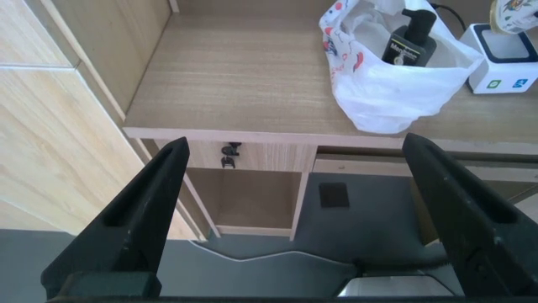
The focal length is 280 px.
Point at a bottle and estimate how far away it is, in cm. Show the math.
Position in the image: (412, 45)
Edges: (394, 31), (435, 47)
Size in the image = √((435 - 394)² + (47 - 31)²) = 44 px
Real size ≈ 6.1 cm
Depth = focal length × real size / size in the image = 280 × 6.1 / 44 = 38.8 cm
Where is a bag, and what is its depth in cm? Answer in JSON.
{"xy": [387, 93], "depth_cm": 36.7}
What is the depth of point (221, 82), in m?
0.482
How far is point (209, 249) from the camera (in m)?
1.036
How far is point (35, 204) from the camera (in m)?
0.776
